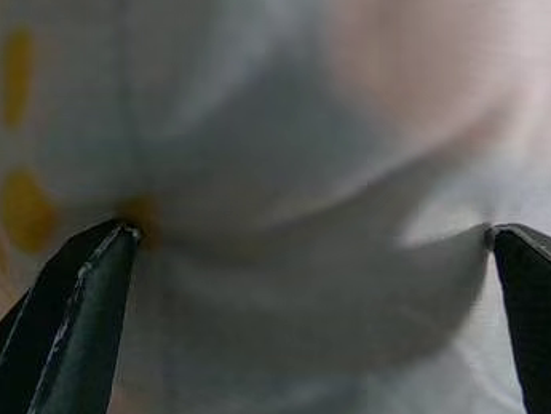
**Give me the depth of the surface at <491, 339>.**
About 11.1 centimetres

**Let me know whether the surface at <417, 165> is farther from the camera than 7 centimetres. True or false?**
True

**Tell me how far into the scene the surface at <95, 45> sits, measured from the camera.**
About 9.0 centimetres

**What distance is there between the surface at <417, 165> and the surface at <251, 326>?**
About 3.7 centimetres

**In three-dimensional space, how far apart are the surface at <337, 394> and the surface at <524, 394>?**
About 2.9 centimetres

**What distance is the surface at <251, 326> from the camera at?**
About 10.7 centimetres

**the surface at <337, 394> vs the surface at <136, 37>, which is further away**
The surface at <337, 394>

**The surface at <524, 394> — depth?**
About 10.0 centimetres

